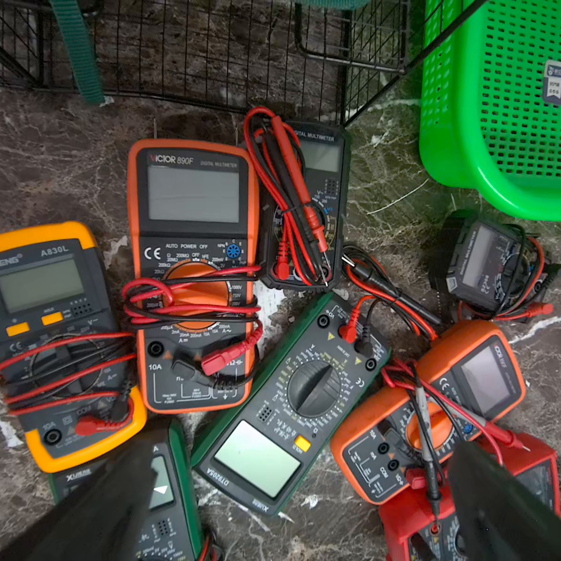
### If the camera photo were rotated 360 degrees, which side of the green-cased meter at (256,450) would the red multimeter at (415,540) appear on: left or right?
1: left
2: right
2

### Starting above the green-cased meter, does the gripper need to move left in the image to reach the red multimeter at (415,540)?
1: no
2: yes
1

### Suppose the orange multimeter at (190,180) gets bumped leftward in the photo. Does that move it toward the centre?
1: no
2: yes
1

